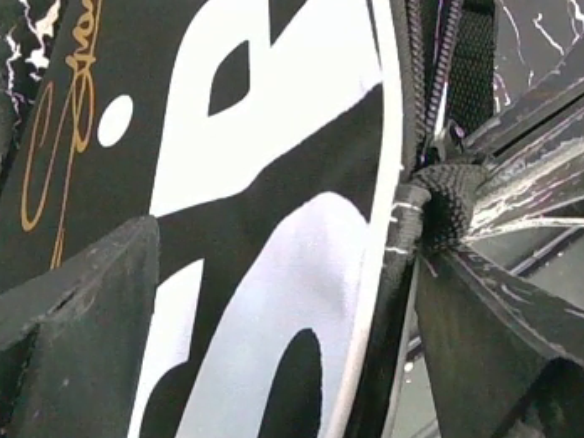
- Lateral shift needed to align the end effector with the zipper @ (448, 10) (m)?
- 0.036 meters right
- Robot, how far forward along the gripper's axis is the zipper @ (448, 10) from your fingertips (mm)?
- roughly 33 millimeters
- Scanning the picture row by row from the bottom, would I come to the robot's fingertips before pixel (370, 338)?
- no
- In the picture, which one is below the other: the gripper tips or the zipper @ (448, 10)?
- the gripper tips
